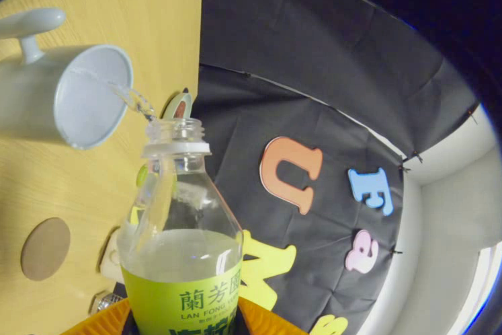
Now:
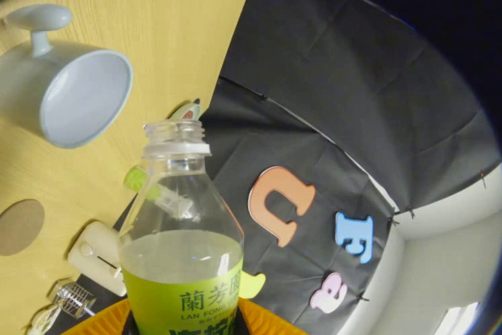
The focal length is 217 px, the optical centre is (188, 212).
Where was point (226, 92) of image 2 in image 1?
[211, 77]
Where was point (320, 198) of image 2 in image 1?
[329, 158]
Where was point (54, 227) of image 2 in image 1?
[81, 242]
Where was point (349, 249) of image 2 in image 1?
[370, 204]
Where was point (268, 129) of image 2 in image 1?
[260, 103]
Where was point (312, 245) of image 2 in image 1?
[333, 207]
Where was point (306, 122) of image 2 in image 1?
[294, 89]
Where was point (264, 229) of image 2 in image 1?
[282, 200]
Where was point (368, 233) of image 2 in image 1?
[383, 184]
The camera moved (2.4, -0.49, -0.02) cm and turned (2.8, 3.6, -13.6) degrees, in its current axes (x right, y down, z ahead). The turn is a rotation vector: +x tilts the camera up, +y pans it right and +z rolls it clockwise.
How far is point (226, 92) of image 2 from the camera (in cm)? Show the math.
Same point in image 1: (211, 77)
Lens distortion: too large to triangulate
Depth ≈ 79.4 cm
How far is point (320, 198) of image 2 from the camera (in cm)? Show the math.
Same point in image 1: (329, 158)
Lens distortion: too large to triangulate
Depth ≈ 84.0 cm
